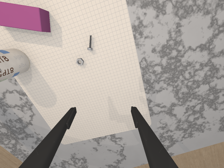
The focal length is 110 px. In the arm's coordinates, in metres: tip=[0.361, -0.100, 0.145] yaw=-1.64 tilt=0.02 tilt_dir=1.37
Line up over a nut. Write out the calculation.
Nut: pixel (78, 63)
Going straight down, the gripper lands at: (108, 69)
Error right in the picture ≈ -0.091 m
Error up in the picture ≈ 0.022 m
Picture right, in the arm's axes = (cos(yaw), sin(yaw)) = (cos(-1.64), sin(-1.64)) = (-0.069, -0.998)
Picture up, in the arm's axes = (-sin(yaw), cos(yaw)) = (0.998, -0.069)
Move = error right × picture right + error up × picture up = -0.091 × (-0.069, -0.998) + 0.022 × (0.998, -0.069) = (0.028, 0.089) m
Goal = tip + move = (0.361, -0.100) + (0.028, 0.089) = (0.389, -0.011) m
Distance to move = √(0.028² + 0.089²) = 0.093 m
Already lined up (within 0.02 m)? 0.093 ≥ 0.02, so no
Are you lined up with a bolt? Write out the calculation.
Bolt: pixel (90, 43)
Going straight down, the gripper lands at: (108, 69)
Error right in the picture ≈ -0.050 m
Error up in the picture ≈ 0.080 m
Picture right, in the arm's axes = (cos(yaw), sin(yaw)) = (cos(-1.64), sin(-1.64)) = (-0.069, -0.998)
Picture up, in the arm's axes = (-sin(yaw), cos(yaw)) = (0.998, -0.069)
Move = error right × picture right + error up × picture up = -0.050 × (-0.069, -0.998) + 0.080 × (0.998, -0.069) = (0.083, 0.044) m
Goal = tip + move = (0.361, -0.100) + (0.083, 0.044) = (0.444, -0.056) m
Distance to move = √(0.083² + 0.044²) = 0.094 m
Lined up (within 0.02 m)? 0.094 ≥ 0.02, so no
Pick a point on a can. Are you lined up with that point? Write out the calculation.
Can: pixel (12, 63)
Going straight down, the gripper lands at: (108, 69)
Error right in the picture ≈ -0.242 m
Error up in the picture ≈ 0.033 m
Picture right, in the arm's axes = (cos(yaw), sin(yaw)) = (cos(-1.64), sin(-1.64)) = (-0.069, -0.998)
Picture up, in the arm's axes = (-sin(yaw), cos(yaw)) = (0.998, -0.069)
Move = error right × picture right + error up × picture up = -0.242 × (-0.069, -0.998) + 0.033 × (0.998, -0.069) = (0.050, 0.239) m
Goal = tip + move = (0.361, -0.100) + (0.050, 0.239) = (0.411, 0.139) m
Distance to move = √(0.050² + 0.239²) = 0.244 m
Lined up (within 0.02 m)? 0.244 ≥ 0.02, so no
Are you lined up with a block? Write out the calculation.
Block: pixel (24, 17)
Going straight down, the gripper lands at: (108, 69)
Error right in the picture ≈ -0.191 m
Error up in the picture ≈ 0.137 m
Picture right, in the arm's axes = (cos(yaw), sin(yaw)) = (cos(-1.64), sin(-1.64)) = (-0.069, -0.998)
Picture up, in the arm's axes = (-sin(yaw), cos(yaw)) = (0.998, -0.069)
Move = error right × picture right + error up × picture up = -0.191 × (-0.069, -0.998) + 0.137 × (0.998, -0.069) = (0.150, 0.181) m
Goal = tip + move = (0.361, -0.100) + (0.150, 0.181) = (0.511, 0.081) m
Distance to move = √(0.150² + 0.181²) = 0.235 m
Lined up (within 0.02 m)? 0.235 ≥ 0.02, so no
